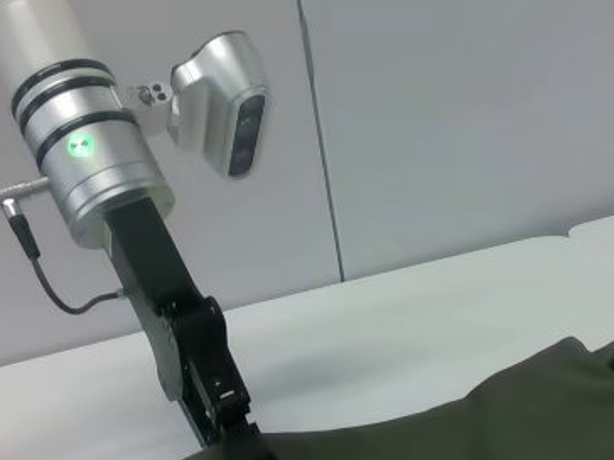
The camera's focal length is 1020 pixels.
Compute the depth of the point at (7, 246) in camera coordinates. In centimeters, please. 82.3 centimeters
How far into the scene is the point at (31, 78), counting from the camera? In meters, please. 0.561 meters
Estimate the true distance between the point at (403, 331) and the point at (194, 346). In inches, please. 9.5 inches
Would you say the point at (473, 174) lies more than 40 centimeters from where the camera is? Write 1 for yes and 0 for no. 1
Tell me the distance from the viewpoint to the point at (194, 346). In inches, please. 21.3 inches
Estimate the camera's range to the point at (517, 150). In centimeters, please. 93.6 centimeters
